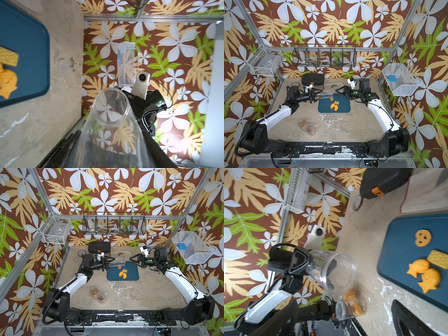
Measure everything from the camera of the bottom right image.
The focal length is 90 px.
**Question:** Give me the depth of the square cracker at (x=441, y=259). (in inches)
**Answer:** About 8.4 inches.

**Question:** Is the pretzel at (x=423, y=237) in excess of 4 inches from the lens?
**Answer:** Yes.

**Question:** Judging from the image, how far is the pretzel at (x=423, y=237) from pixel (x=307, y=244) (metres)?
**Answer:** About 0.346 metres.

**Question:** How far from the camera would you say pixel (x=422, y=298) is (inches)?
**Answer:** About 9.2 inches.

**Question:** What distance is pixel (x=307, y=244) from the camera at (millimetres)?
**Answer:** About 292 millimetres.

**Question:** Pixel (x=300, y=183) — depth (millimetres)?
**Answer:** About 519 millimetres.

